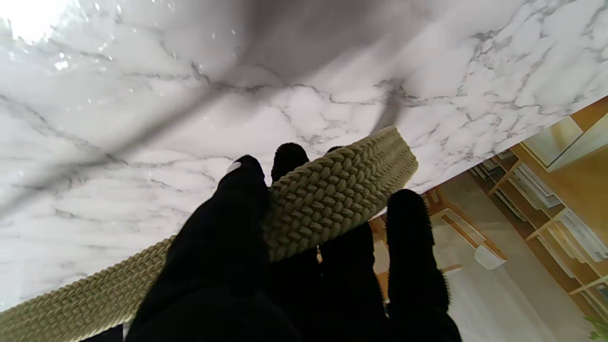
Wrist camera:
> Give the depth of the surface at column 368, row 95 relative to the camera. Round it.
I'd say 0.18 m.
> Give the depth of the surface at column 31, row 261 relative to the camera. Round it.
I'd say 0.22 m.
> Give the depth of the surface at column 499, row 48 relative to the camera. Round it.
I'd say 0.18 m.
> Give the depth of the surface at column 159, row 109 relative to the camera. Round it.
I'd say 0.14 m.
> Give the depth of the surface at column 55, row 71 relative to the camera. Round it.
I'd say 0.11 m.
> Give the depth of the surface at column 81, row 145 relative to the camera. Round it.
I'd say 0.14 m.
